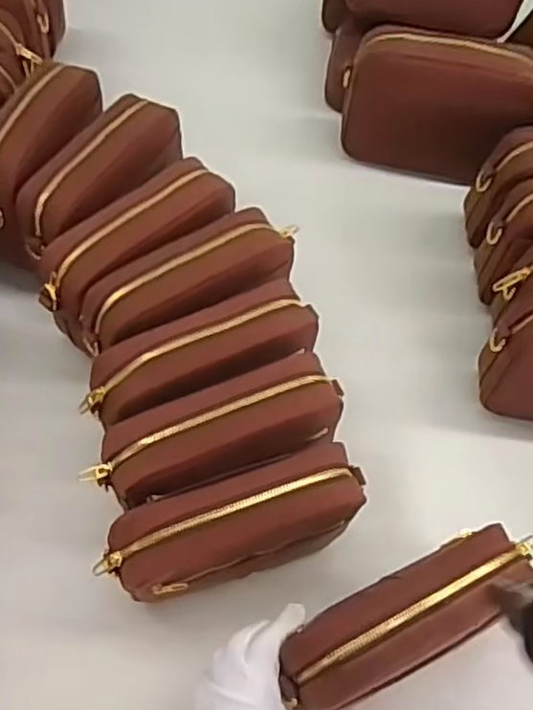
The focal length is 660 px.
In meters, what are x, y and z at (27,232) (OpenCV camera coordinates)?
(-0.217, -0.106, 0.612)

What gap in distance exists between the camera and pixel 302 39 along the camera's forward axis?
36.06 inches

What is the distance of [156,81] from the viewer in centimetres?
86.6

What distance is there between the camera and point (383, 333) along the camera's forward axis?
0.726 meters

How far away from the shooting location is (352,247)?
76.2 cm

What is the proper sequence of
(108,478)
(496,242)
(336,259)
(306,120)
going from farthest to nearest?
(306,120) > (336,259) > (496,242) > (108,478)

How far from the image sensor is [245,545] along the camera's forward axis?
0.472 m

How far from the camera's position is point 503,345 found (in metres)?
0.603

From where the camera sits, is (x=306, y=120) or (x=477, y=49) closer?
(x=477, y=49)

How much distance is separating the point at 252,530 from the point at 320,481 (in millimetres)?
61

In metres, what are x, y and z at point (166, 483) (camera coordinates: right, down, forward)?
(-0.078, 0.100, 0.497)

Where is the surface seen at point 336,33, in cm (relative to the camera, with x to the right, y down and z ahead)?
(7.7, -36.8, 88.4)

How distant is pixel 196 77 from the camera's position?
2.889 ft

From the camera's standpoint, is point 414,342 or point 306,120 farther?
point 306,120

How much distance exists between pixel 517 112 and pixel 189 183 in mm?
348

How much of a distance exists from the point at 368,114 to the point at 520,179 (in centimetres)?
18.1

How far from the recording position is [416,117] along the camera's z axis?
2.498 ft

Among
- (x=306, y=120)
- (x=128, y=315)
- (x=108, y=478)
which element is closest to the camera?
(x=108, y=478)

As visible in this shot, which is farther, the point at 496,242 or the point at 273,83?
the point at 273,83

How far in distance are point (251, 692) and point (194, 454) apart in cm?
17.8

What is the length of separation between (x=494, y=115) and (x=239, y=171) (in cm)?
26.1

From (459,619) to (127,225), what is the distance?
0.411 meters

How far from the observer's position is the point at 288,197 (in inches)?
30.48
